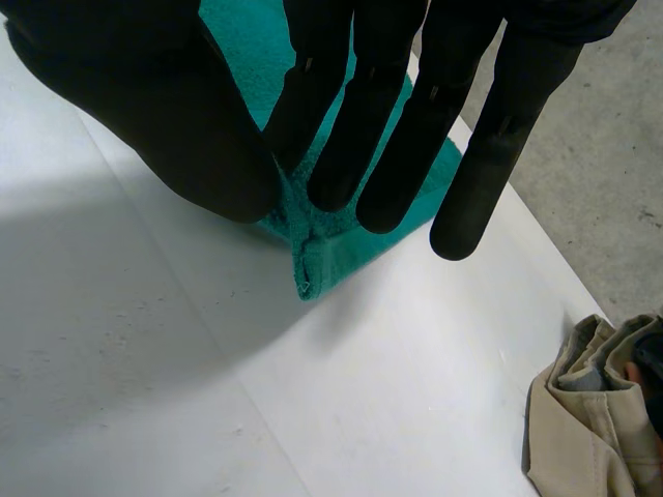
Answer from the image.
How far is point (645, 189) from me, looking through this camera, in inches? Somewhere near 19.7 in.
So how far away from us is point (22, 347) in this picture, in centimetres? 9.7 cm.
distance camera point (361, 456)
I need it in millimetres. It's 148 mm away.
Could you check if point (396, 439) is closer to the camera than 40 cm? yes
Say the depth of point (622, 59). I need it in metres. Its depth is about 0.480 m.
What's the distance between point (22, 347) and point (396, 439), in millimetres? That's roughly 133 mm.
